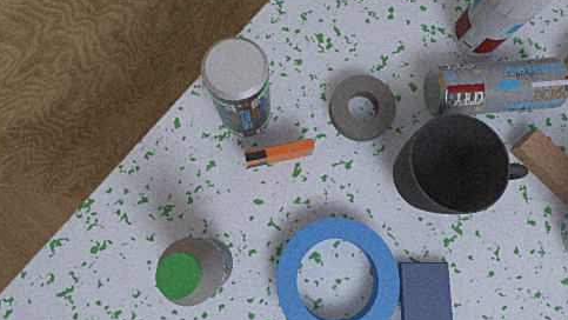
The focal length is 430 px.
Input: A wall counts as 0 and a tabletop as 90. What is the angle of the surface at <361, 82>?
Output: 90°
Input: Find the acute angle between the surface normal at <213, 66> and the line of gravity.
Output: 0°
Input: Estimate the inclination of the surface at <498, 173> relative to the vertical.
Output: 2°
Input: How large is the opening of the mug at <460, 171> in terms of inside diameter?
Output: 8 centimeters
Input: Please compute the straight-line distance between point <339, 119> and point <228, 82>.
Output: 15 centimeters
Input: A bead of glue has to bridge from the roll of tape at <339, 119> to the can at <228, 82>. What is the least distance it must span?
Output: 6 centimeters
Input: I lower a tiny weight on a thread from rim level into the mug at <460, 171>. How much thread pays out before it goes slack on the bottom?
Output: 8 centimeters
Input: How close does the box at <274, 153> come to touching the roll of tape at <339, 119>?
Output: 3 centimeters
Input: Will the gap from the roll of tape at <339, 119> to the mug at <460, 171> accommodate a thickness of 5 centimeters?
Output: No
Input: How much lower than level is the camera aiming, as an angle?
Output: 80°
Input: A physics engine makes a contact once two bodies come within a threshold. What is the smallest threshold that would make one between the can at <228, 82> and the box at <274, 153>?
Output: 2 centimeters
